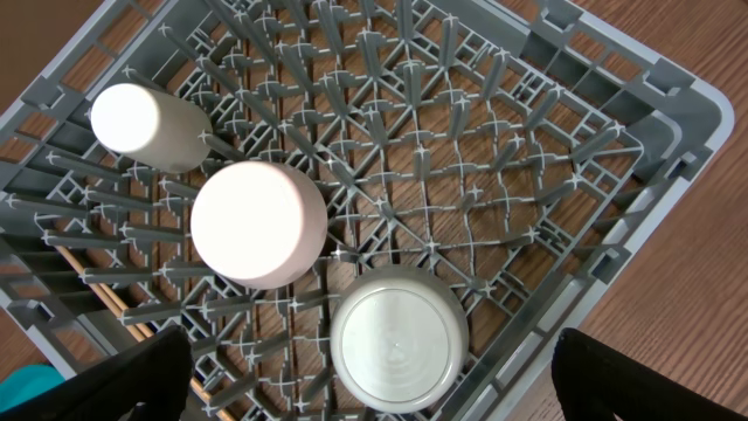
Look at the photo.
What lateral correction lines the TCP up with the small white cup at (149, 124)? Reply in plain English.
Answer:
Roughly 18 cm to the left.
What's the z-distance of the small white cup at (149, 124) from the camera? Reply in plain English.
Answer:
Its depth is about 31 cm.
